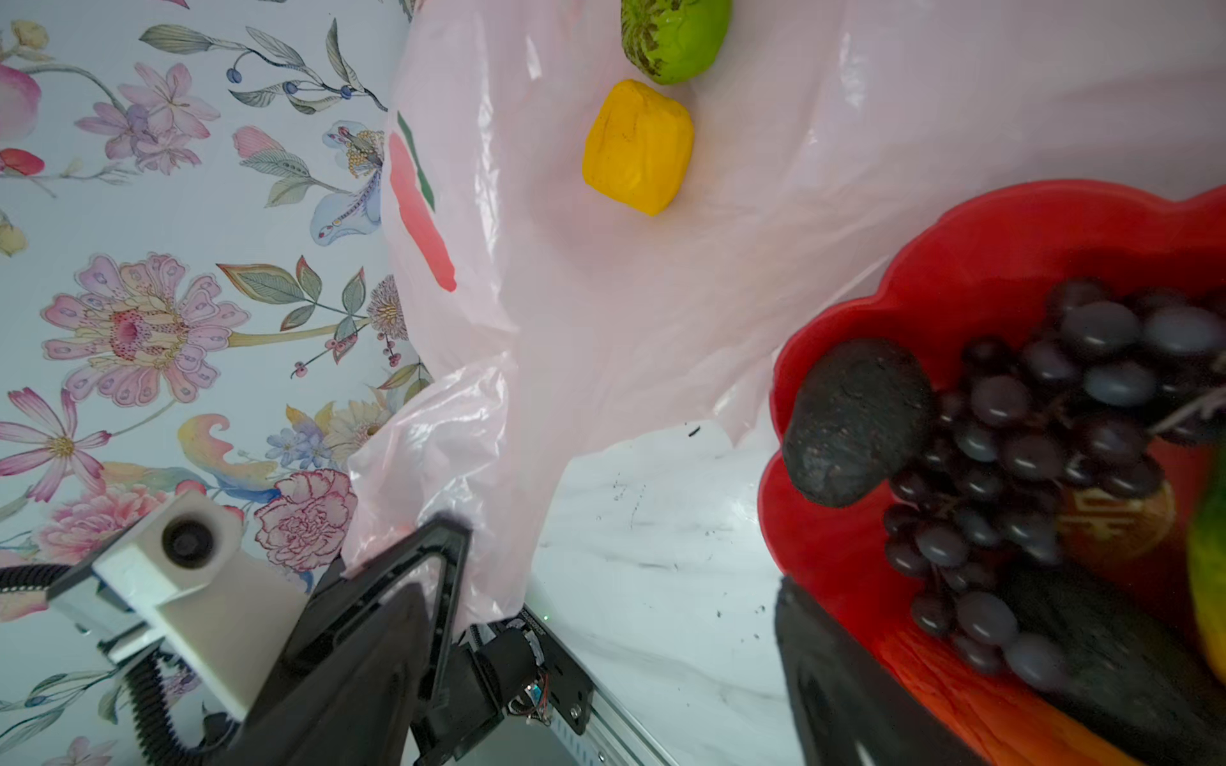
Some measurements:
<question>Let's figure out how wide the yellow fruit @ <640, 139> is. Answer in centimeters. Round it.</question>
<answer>Roughly 7 cm.</answer>
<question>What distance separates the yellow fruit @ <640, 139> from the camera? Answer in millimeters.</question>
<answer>Roughly 278 mm.</answer>
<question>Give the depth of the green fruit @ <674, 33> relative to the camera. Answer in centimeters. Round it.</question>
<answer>Roughly 25 cm.</answer>
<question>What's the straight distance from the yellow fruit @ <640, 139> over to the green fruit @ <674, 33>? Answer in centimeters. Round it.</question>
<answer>Roughly 5 cm.</answer>
